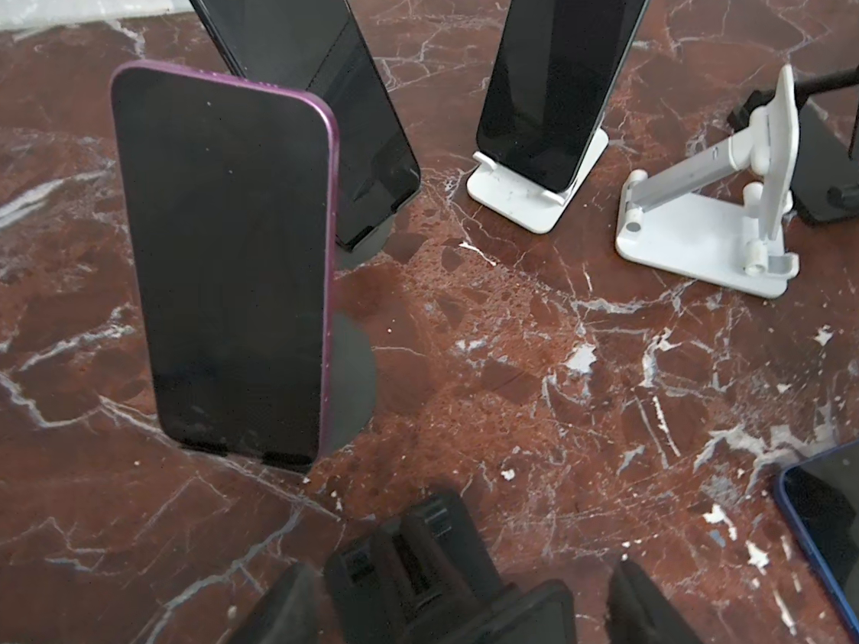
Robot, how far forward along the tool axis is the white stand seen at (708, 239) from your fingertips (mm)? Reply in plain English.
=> About 260 millimetres.
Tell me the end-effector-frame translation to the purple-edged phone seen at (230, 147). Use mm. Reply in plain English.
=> It's 74 millimetres left, 55 millimetres up and 103 millimetres forward.
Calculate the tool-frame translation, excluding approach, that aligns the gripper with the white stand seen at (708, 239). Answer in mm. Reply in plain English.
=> In the tool frame, pointing the fingers straight at the white stand seen at (708, 239) calls for a shift of 163 millimetres right and 33 millimetres down.
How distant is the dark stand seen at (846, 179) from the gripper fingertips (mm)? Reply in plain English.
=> 381 millimetres, roughly.
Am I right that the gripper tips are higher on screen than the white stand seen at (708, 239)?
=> No.
